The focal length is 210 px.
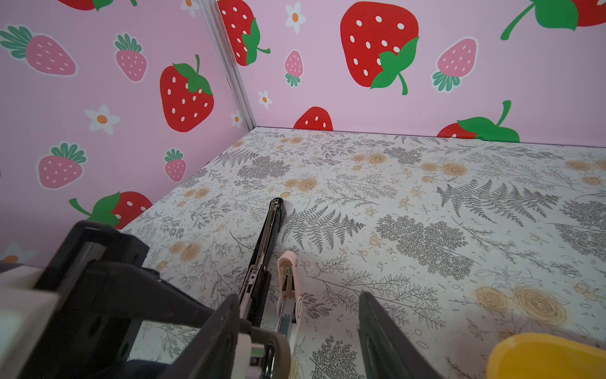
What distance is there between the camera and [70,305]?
0.096m

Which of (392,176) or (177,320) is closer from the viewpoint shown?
(177,320)

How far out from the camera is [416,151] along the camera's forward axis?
0.484 meters

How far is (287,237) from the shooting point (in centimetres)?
37.7

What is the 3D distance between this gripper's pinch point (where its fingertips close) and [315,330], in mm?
203

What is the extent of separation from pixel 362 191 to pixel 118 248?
37.7cm

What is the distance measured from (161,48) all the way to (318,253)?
652 mm

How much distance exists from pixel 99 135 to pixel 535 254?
0.829 metres

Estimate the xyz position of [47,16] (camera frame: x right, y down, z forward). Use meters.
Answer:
(-0.489, -0.303, 0.411)

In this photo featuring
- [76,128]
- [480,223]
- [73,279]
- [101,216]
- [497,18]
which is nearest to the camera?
[73,279]

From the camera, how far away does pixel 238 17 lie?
2.123 ft

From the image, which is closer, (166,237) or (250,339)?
(250,339)

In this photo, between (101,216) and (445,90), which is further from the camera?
(101,216)

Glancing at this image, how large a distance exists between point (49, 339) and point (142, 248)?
6.0 cm

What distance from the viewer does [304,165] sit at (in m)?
0.541

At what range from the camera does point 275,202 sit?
416 millimetres

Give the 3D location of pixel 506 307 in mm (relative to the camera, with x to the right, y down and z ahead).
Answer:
(230, 128, 235)

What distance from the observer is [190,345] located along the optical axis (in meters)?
0.065

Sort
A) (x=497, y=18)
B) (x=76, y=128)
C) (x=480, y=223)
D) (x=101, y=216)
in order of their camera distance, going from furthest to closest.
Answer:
(x=101, y=216) > (x=76, y=128) > (x=497, y=18) > (x=480, y=223)

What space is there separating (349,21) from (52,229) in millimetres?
802

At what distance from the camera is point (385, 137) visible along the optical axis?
21.96 inches

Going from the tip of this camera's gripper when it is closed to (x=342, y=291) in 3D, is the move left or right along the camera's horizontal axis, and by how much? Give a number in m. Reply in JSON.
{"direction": "right", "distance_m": 0.060}

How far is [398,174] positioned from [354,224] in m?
0.154

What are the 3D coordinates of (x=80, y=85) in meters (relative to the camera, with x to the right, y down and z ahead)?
(-0.478, -0.202, 0.463)

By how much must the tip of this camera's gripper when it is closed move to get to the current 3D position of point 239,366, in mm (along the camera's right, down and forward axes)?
(-29, 34, 11)

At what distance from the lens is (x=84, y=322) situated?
0.096m

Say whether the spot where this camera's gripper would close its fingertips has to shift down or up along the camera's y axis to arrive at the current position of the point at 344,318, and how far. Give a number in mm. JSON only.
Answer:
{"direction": "down", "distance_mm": 105}
